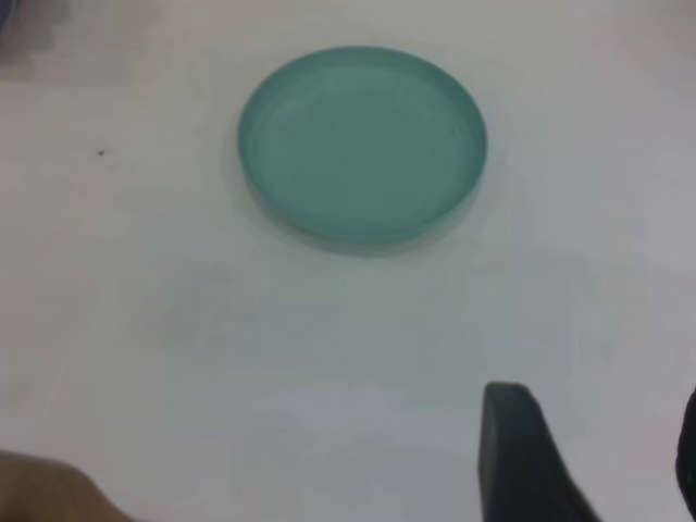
Input: For the log: distance between pixel (140, 260) and pixel (368, 410)? Measure in inches. Return JSON.
Output: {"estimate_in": 8.0}
Input: Work out how far pixel (44, 239) is from pixel (262, 313). Measure in inches. Return JSON.
Output: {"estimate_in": 7.0}
Input: Distance between pixel (399, 362) and pixel (555, 495) please
Measure in inches. Return JSON.
Output: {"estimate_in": 14.6}
Input: Need depth of pixel (44, 239) from the camera. Measure in inches. Return JSON.
Output: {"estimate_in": 19.8}
Input: How far is pixel (555, 495) from where the picture was taken? Measure in inches. Return JSON.
Output: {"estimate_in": 3.5}
